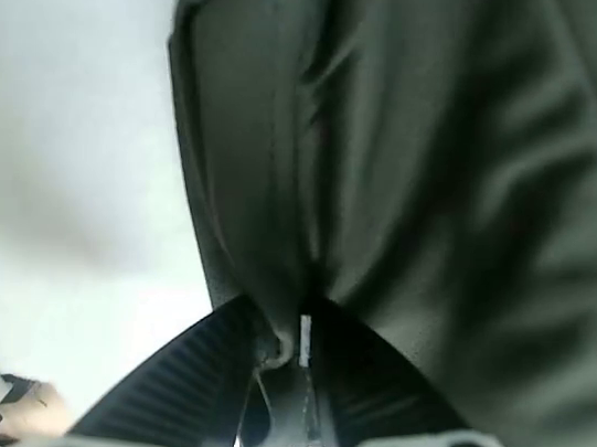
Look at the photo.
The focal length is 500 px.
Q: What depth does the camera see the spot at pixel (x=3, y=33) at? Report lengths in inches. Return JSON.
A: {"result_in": 4.0}
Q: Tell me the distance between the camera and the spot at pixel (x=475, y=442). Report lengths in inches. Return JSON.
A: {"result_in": 3.1}
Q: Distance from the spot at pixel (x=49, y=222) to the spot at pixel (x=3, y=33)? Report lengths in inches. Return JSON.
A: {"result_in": 1.8}
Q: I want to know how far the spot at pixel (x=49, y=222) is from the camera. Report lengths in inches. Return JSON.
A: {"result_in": 5.1}
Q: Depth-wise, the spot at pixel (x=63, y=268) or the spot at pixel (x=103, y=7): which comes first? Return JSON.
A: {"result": "spot at pixel (x=103, y=7)"}
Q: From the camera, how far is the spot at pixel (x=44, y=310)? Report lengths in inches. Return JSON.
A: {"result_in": 5.7}
